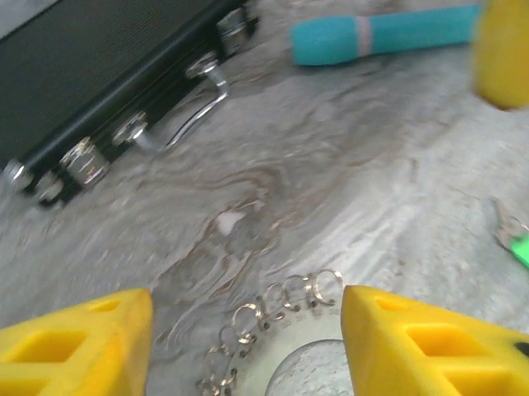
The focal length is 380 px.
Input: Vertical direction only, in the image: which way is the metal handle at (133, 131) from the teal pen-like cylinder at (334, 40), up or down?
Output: down
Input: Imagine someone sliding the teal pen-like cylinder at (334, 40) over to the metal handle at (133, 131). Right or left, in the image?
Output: left
